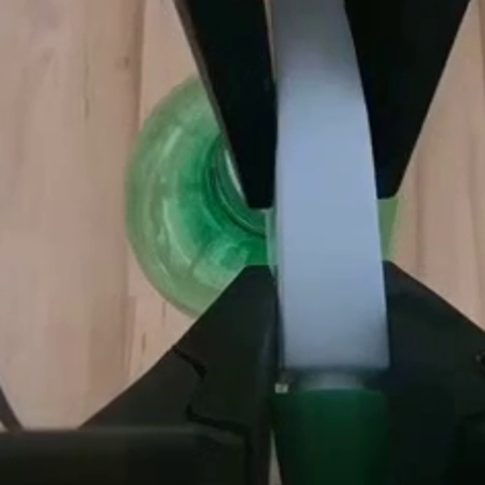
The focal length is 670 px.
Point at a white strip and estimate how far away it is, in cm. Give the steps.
Pixel: (327, 233)
Edge pixels: (275, 158), (370, 151)
Span in pixels = √((370 - 275)² + (158 - 151)²) = 95 px
Real span ≈ 1.3 cm
Depth = focal length × real span / span in pixels = 670 × 1.3 / 95 = 9.2 cm
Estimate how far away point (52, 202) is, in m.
0.385
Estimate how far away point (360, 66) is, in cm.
10.8
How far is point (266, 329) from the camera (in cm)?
7.9
